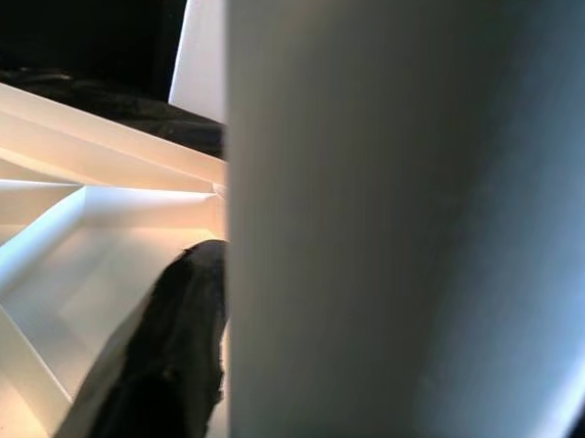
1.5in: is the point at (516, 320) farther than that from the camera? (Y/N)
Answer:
Y.
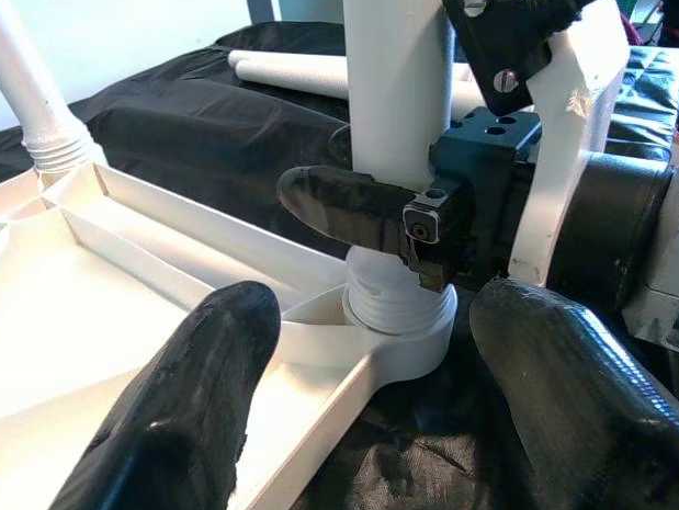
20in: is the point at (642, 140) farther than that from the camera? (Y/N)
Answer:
N.
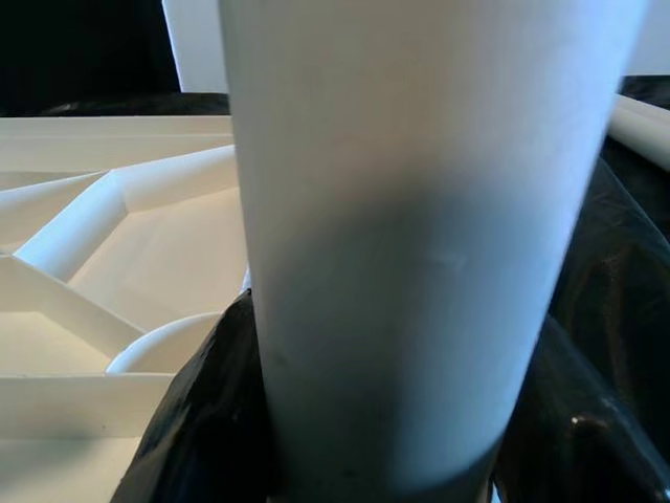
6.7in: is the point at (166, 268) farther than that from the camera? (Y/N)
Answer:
Y.
